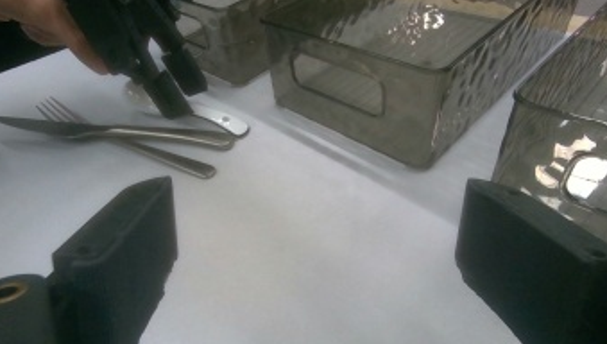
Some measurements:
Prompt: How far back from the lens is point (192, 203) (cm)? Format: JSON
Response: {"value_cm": 27}

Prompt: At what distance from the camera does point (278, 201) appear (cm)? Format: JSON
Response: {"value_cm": 26}

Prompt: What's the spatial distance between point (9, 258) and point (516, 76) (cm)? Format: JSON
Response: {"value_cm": 40}

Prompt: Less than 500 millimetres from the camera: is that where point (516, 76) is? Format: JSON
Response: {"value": true}

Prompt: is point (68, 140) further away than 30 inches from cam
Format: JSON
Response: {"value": false}

